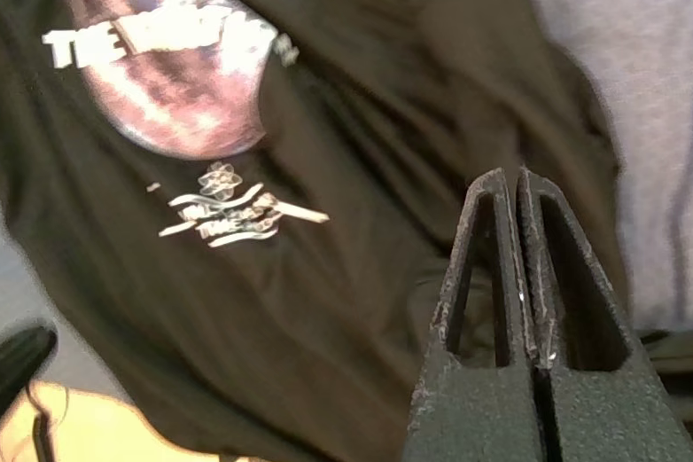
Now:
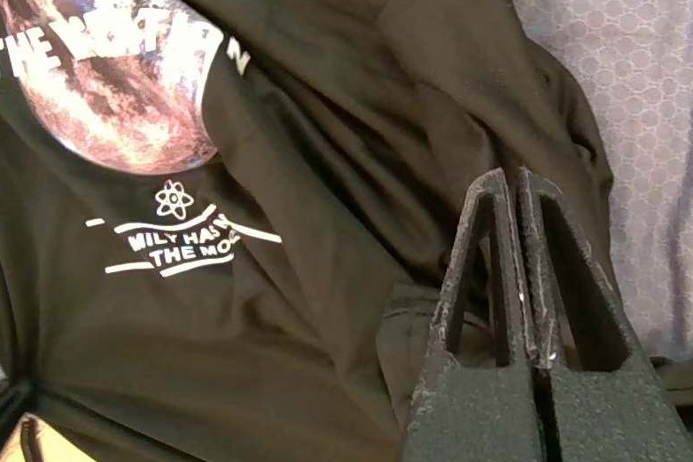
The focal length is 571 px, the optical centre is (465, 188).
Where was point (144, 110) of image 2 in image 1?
[199, 98]
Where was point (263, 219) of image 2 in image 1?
[305, 197]
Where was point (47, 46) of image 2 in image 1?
[114, 38]
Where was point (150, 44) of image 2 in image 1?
[208, 39]
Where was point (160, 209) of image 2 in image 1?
[210, 188]
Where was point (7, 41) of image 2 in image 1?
[79, 33]
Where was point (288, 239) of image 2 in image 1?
[327, 215]
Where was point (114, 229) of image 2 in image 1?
[168, 202]
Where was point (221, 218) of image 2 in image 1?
[265, 196]
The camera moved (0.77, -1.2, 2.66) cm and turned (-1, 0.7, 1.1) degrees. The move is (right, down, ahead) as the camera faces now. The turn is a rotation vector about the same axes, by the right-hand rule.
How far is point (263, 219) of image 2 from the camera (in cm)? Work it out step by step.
In image 1: (305, 197)
Lens distortion: small
With the camera's turn undone = (305, 197) rotated by (1, -0.7, -1.1) degrees = (298, 190)
Shift in x = 298 - 263 = 35 px
Pixels from centre = 298 - 465 = -167 px
Depth = (focal length · move right - pixels from centre · move ahead) / shift = (571 · 0.77 - (-167) · 2.66) / 35 = (439.67 - (-444.22)) / 35 = 883.89 / 35 = 25.3 cm
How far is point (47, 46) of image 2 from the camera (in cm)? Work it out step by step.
In image 1: (114, 38)
Lens distortion: small
With the camera's turn undone = (114, 38) rotated by (1, -0.7, -1.1) degrees = (100, 33)
Shift in x = 100 - 47 = 53 px
Pixels from centre = 100 - 465 = -365 px
Depth = (focal length · move right - pixels from centre · move ahead) / shift = (571 · 0.77 - (-365) · 2.66) / 53 = (439.67 - (-970.9)) / 53 = 1410.57 / 53 = 26.6 cm
